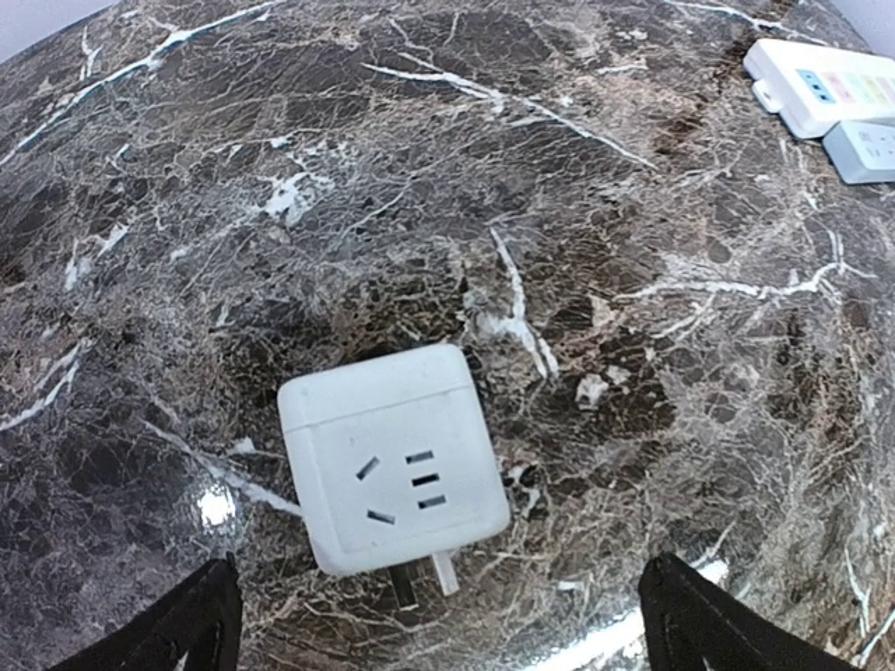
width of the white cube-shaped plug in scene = 0.055 meters
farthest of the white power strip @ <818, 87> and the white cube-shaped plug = the white power strip
